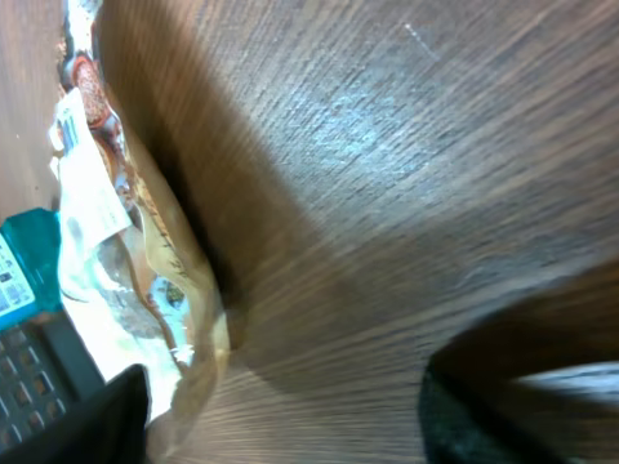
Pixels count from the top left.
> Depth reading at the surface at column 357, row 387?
about 4.6 in
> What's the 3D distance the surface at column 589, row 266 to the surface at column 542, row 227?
about 0.3 in
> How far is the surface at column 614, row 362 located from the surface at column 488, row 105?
about 1.8 in
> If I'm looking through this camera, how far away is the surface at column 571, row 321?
about 2.7 in
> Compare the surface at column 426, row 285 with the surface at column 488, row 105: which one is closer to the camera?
the surface at column 488, row 105
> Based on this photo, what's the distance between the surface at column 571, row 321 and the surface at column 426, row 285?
about 1.0 in
